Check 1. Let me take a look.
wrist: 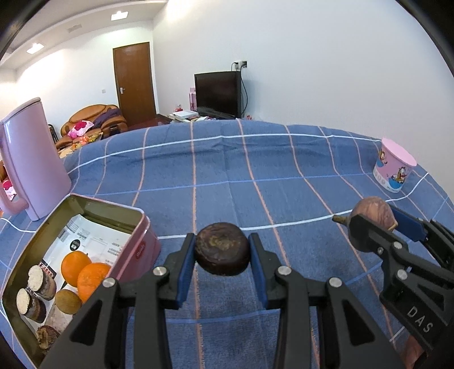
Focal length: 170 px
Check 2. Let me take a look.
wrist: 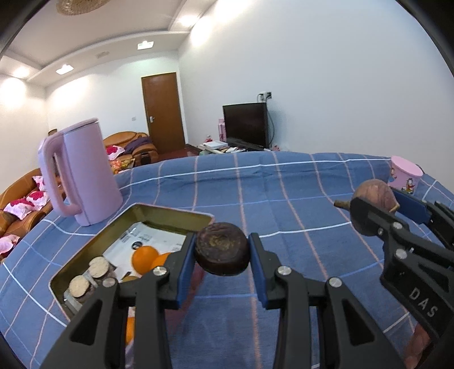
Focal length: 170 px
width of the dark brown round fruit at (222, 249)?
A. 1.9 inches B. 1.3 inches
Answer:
B. 1.3 inches
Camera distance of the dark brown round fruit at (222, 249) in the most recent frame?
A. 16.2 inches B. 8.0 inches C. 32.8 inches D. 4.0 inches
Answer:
D. 4.0 inches
